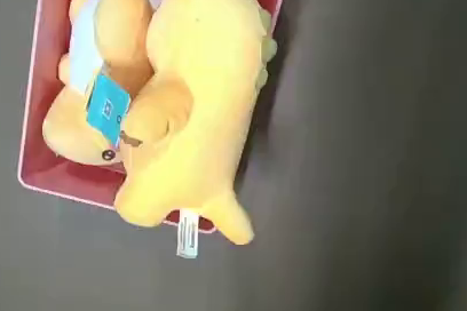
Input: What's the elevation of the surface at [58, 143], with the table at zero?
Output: 10 cm
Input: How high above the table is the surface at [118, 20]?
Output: 13 cm
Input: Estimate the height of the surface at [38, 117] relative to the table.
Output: 7 cm
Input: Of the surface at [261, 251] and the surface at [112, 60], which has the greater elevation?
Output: The surface at [112, 60]
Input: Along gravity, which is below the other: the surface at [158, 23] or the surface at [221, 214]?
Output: The surface at [158, 23]
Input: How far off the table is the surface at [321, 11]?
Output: 0 cm
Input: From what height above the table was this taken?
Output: 57 cm
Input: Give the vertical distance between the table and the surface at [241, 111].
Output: 16 cm
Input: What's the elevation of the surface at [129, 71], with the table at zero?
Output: 13 cm
